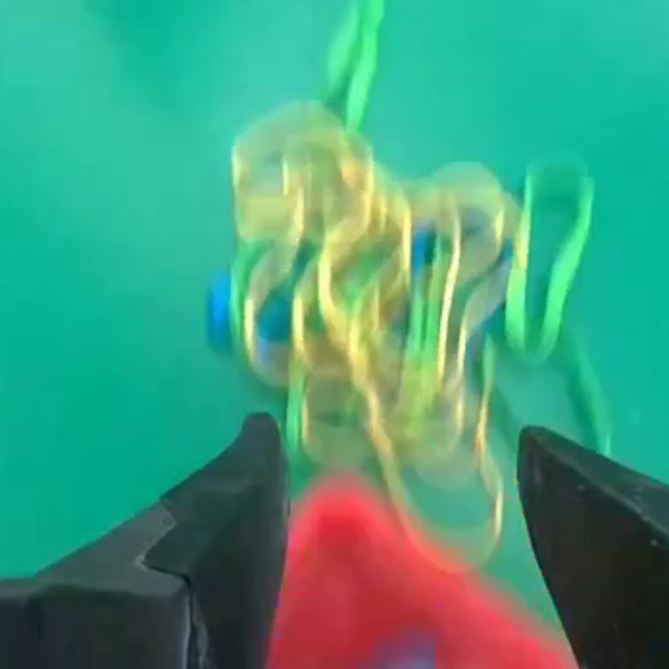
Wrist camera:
Relative to the gripper's fingertips, the red basket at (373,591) is positioned 0.3 cm left, 9.5 cm down and 7.0 cm forward.
